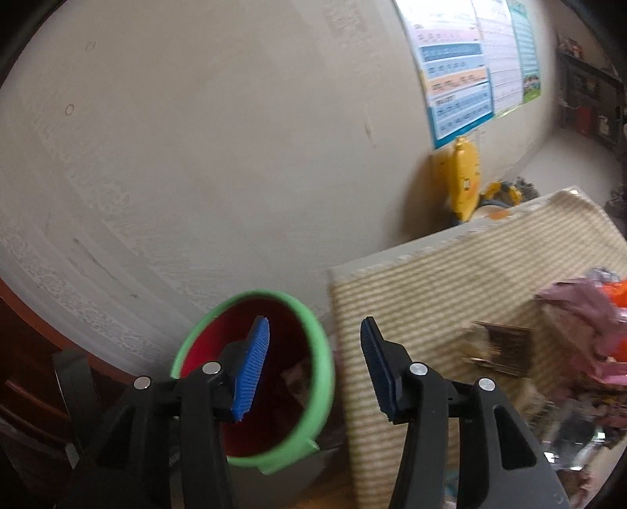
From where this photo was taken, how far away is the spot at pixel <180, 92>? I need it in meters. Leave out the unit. 0.248
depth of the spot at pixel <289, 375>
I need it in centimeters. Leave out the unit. 43.4
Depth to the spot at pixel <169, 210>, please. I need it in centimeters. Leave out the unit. 35.1
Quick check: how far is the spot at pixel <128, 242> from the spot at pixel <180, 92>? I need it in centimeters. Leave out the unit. 27.1
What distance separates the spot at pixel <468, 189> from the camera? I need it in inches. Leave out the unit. 21.2
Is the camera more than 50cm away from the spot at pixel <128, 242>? nope
